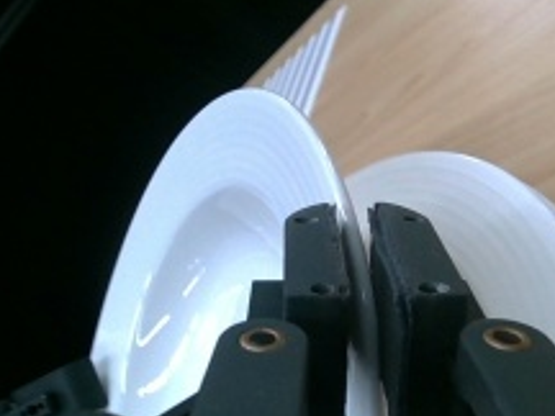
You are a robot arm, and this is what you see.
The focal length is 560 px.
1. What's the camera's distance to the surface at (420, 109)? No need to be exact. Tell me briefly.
The surface at (420, 109) sits about 0.3 m away.
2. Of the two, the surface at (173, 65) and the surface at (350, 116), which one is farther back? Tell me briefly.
The surface at (173, 65) is further away.
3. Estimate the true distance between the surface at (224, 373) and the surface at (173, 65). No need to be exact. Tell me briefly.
Roughly 1.5 m.
